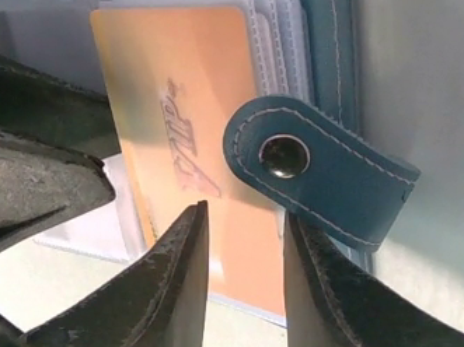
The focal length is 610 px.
From end to end, how long is the blue snap strap? Use cm. Answer in JSON. Answer: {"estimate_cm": 4.2}
Not the length, the width: how wide is the blue snap strap? Use cm. Answer in JSON. Answer: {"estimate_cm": 2.2}
Estimate the real-world distance between the card holder at (334, 44) and the blue snap strap at (325, 171). Use cm. Answer in JSON. Answer: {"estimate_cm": 2.7}
